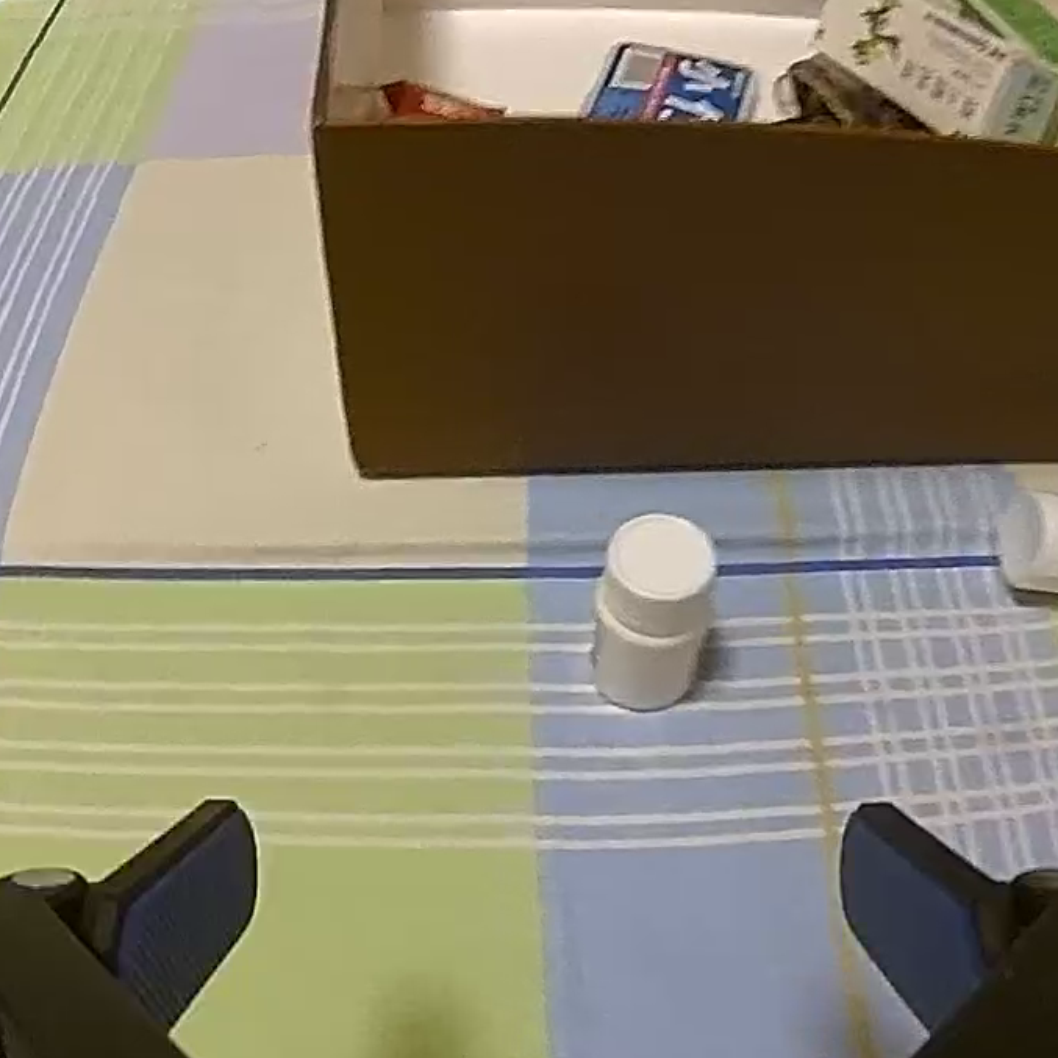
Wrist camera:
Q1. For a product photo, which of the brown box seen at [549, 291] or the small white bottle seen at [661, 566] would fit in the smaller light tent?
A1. the small white bottle

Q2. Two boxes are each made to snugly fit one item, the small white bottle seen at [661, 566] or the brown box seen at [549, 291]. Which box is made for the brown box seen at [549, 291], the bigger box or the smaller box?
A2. the bigger box

